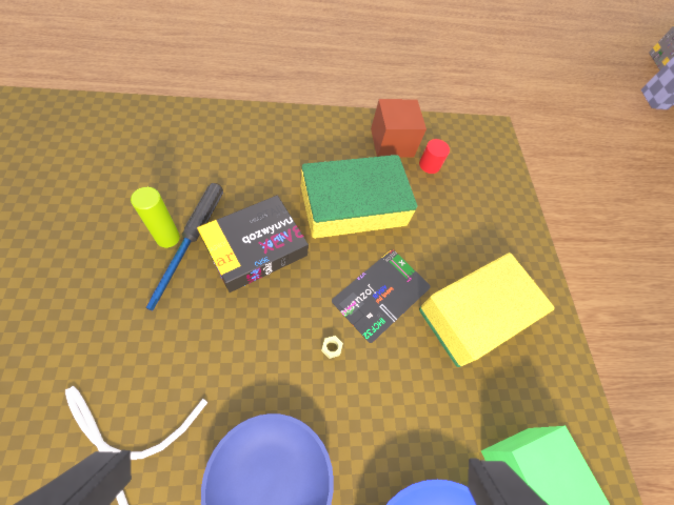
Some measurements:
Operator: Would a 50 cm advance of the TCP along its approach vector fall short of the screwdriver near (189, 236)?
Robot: No
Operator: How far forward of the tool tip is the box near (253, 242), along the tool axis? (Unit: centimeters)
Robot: 26.0
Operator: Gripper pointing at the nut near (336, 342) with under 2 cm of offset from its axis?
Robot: No
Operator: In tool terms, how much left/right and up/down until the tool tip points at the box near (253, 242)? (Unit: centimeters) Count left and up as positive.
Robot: 7.3, 4.3
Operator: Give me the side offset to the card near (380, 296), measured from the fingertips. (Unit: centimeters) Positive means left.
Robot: -4.4
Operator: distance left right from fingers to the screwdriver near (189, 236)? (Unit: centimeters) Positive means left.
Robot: 13.5
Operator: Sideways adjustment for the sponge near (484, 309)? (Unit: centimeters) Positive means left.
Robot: -13.0
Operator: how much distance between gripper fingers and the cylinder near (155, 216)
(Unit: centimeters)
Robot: 27.8
